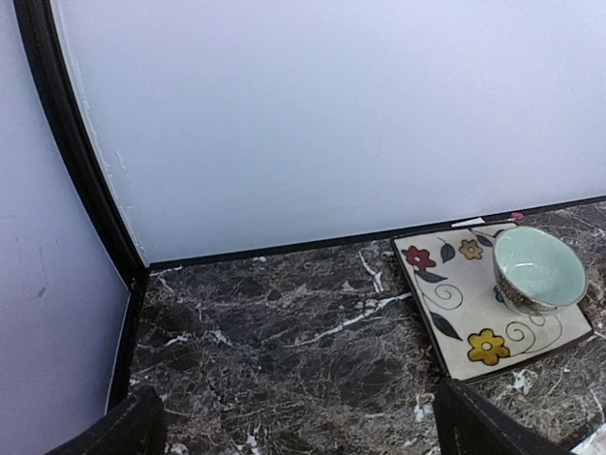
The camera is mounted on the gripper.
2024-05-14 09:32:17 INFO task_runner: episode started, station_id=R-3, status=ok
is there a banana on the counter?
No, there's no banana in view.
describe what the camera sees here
A pale green bowl sits on a flower-patterned board on a dark marbled surface, with plain pale walls behind and to the left.
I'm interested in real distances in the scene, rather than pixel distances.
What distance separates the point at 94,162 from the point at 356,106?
Somewhere around 31.4cm.
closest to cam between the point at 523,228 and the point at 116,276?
It's the point at 523,228.
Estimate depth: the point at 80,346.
Looks like 28.4cm.
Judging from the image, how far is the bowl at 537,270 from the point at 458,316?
It comes to 11.5cm.
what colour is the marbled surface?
It's black or very dark grey with pale veins.
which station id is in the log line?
Station R-3
